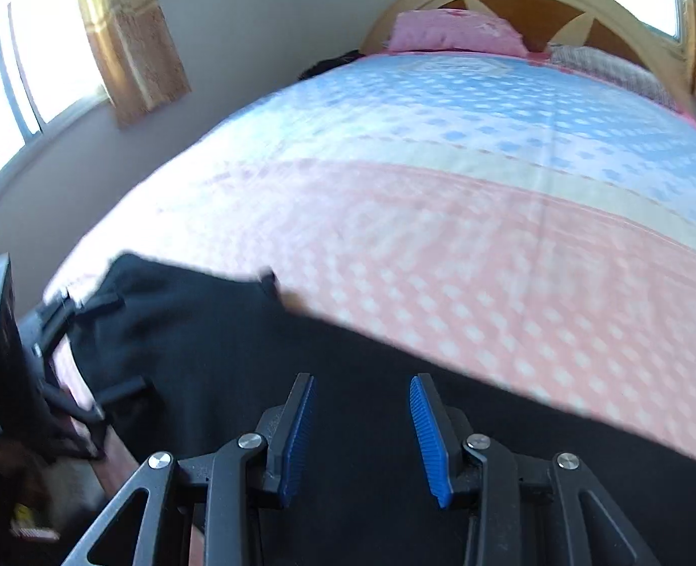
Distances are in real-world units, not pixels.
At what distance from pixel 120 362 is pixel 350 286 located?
8.57 inches

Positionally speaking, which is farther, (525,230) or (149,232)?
(149,232)

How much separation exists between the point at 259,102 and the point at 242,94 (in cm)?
89.4

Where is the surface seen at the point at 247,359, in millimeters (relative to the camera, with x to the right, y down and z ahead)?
(-65, 48, 188)

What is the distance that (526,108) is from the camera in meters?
0.43

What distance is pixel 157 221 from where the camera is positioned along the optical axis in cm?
39.0

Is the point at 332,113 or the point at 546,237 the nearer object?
the point at 546,237

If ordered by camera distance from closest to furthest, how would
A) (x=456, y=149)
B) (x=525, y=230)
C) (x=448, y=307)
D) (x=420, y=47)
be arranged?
(x=448, y=307) → (x=525, y=230) → (x=456, y=149) → (x=420, y=47)

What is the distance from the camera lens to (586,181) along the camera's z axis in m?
0.26

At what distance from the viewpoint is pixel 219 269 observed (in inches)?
10.87

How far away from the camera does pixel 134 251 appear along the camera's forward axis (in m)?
0.35

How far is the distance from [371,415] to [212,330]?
5.21 inches

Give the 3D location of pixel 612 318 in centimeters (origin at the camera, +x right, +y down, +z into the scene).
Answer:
(18.1, 2.1, 15.4)

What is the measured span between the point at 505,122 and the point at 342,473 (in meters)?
0.49

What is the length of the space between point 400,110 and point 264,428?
0.53m

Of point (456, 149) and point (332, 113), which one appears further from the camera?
point (332, 113)

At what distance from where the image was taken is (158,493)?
49mm

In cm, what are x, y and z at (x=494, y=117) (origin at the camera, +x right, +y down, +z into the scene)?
(22.9, -26.9, 40.4)

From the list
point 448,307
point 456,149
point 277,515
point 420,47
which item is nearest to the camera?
point 277,515

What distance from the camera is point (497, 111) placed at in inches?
16.65

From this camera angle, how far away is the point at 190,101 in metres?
1.20

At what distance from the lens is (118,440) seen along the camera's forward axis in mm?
172

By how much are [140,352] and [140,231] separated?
254mm
